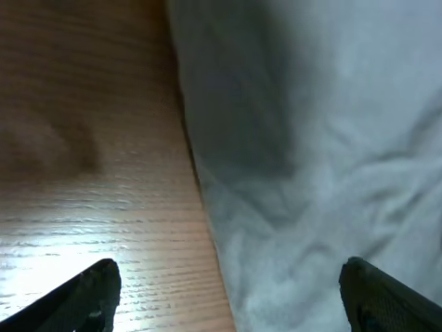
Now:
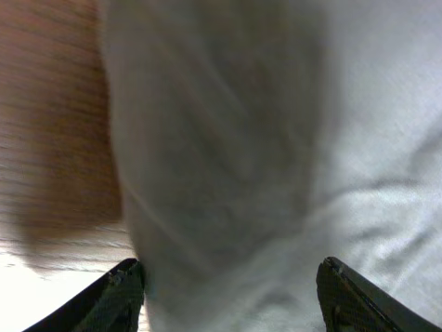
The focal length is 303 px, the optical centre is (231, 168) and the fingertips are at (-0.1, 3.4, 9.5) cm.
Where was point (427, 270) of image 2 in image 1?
[423, 218]
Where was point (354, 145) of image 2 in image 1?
[366, 128]
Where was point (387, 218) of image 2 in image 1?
[392, 182]
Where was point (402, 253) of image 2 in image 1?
[404, 207]
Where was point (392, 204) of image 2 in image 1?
[396, 171]
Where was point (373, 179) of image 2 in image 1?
[381, 153]
